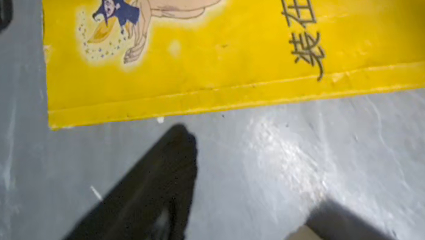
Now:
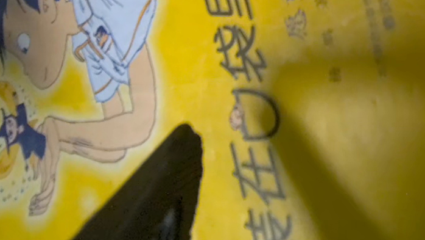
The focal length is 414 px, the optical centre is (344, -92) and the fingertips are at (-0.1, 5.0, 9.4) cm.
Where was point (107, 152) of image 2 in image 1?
[189, 11]
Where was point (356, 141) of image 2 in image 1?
out of view
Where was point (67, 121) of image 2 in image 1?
out of view
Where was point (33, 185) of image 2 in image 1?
[127, 42]
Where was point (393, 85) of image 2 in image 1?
out of view
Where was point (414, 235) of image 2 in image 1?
[395, 35]
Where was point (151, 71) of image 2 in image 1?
out of view
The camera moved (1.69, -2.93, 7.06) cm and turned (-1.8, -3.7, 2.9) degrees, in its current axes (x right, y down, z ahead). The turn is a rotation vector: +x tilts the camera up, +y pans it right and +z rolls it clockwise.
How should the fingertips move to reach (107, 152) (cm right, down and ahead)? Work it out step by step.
Match in image 1: (189, 11)
Lens distortion: small
Corrected for the turn = (189, 11) rotated by (1.8, 3.7, -2.9) degrees = (225, 2)
Disparity in y = 2 - 152 = -150 px
Pixels from centre = 2 - (-92) = 94 px
Depth = (focal length * move down - pixels from centre * move ahead) / disparity = (414 * (-2.93) - 94 * 7.06) / (-150) = (-1213.02 - 663.64) / (-150) = -1876.66 / (-150) = 12.5 cm
Right of the camera: about -7.2 cm
Down from the camera: about 6.9 cm
From the fingertips = (right, down, depth) - fingertips = (-7.2, 6.9, 12.5) - (-0.1, 5.0, 9.4) = (-7.1, 1.9, 3.1) cm
Would the fingertips close on that exact spot? no
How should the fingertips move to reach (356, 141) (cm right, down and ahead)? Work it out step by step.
Match in image 1: out of view, so can't triangulate
Depth by eye: about 9.8 cm
Right of the camera: about 0.3 cm
Down from the camera: about 5.2 cm
From the fingertips = (right, down, depth) - fingertips = (0.3, 5.2, 9.8) - (-0.1, 5.0, 9.4) = (0.4, 0.2, 0.4) cm
Would the fingertips close on that exact spot? yes
